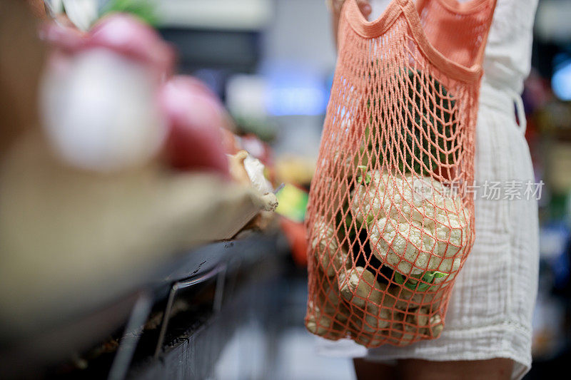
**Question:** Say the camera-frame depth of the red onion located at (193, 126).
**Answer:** 17.8in.

